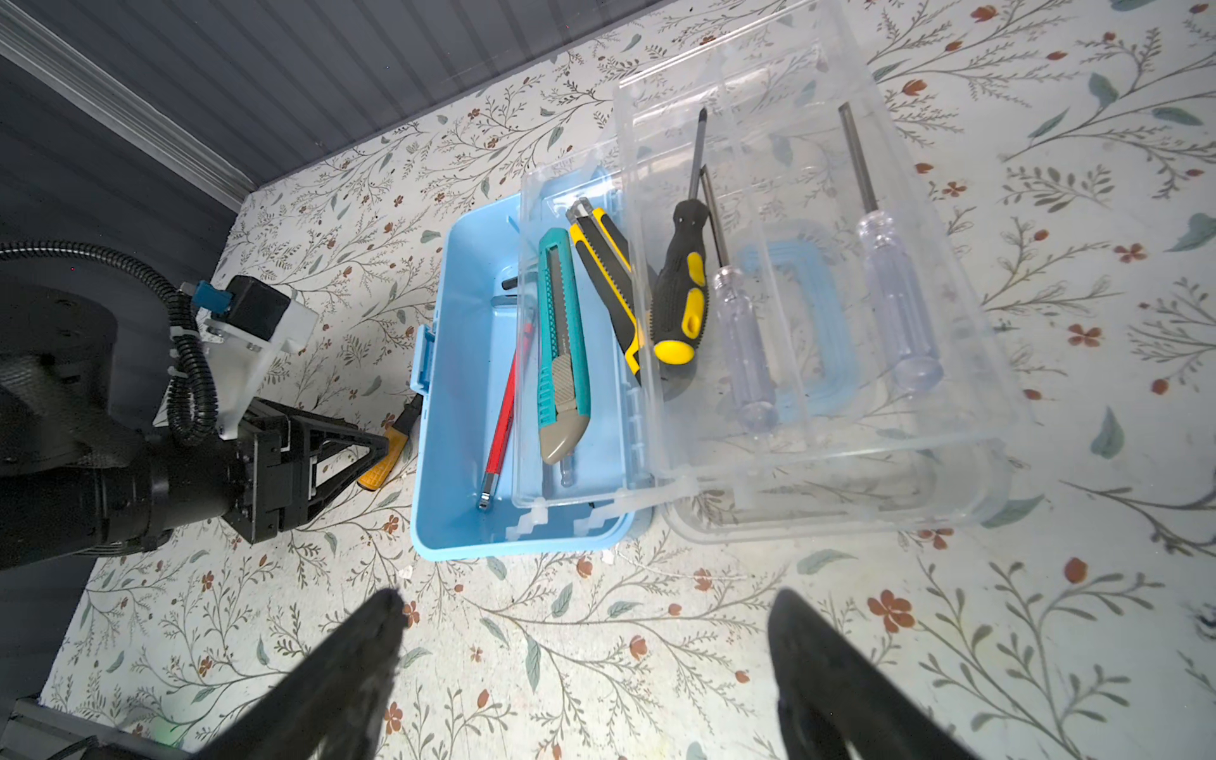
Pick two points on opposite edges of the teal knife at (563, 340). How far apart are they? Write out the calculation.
Real size ≈ 15.3 cm
Opposite edges: (563, 229), (563, 457)
Apparent size = 457 - 229 = 228 px
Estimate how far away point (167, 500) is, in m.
0.235
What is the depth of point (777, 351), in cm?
18.5
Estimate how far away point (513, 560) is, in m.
0.323
